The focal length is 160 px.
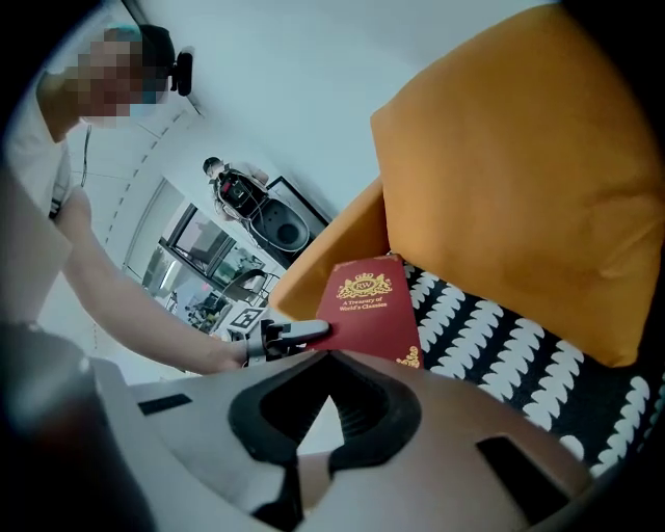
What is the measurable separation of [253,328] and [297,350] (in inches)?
3.33

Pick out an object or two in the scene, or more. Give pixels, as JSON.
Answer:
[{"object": "book", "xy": [369, 311]}]

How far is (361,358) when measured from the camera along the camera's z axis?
93 millimetres

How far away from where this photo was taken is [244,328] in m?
0.242

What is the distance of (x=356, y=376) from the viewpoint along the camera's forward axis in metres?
0.074

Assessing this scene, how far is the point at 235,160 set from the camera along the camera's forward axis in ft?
4.199

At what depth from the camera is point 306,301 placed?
47.4 cm

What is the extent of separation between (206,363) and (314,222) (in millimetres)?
1593

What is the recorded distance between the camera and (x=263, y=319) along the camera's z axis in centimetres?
26.4

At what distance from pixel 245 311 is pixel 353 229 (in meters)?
0.341

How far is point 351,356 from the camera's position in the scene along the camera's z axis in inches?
3.78

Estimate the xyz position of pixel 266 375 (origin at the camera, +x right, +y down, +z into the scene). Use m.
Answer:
(-0.034, 0.055, 0.067)

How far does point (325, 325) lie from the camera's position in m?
0.243

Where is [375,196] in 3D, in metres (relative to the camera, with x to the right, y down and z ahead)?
(0.122, -0.206, 0.427)

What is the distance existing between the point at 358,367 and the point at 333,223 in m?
0.433
